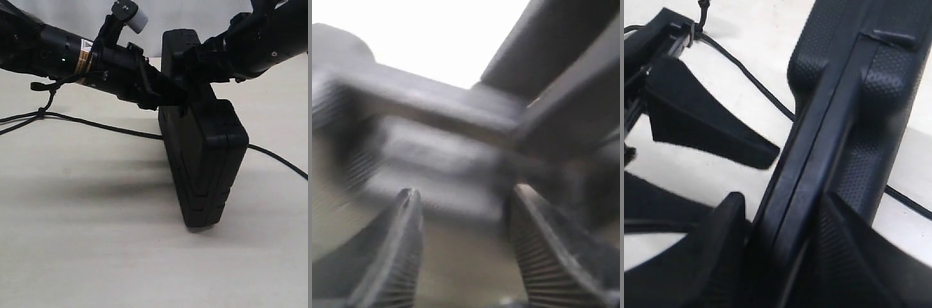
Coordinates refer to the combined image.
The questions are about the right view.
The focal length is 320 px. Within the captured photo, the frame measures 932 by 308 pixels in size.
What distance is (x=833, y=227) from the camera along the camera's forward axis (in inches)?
3.76

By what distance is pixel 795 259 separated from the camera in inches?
4.34

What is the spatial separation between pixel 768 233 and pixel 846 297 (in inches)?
1.51

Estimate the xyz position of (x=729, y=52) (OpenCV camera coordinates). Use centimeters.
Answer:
(-6.6, -13.8, 42.8)

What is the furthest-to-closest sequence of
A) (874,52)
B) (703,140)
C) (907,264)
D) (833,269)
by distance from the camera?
(703,140) → (874,52) → (833,269) → (907,264)

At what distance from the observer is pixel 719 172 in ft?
1.230

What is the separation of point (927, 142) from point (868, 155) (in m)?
0.209

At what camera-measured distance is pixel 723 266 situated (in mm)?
78

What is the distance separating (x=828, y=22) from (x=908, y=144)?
0.750 ft

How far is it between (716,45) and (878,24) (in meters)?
0.339

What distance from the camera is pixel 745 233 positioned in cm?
11.5

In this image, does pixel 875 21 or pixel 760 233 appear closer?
pixel 760 233

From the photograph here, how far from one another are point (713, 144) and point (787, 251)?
82mm

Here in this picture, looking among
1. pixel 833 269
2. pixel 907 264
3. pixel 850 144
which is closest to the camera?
pixel 907 264

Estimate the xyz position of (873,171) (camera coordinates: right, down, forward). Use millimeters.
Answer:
(45, 8, 150)

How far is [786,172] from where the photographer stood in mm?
118

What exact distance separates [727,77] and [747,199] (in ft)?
0.547

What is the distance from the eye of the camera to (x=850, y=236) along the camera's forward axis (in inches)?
3.34

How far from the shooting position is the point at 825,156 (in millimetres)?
118

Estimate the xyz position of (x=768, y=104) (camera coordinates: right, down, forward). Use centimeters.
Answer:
(-1.2, -6.1, 38.8)

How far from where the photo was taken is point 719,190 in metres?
0.368

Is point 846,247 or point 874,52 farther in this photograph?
point 874,52
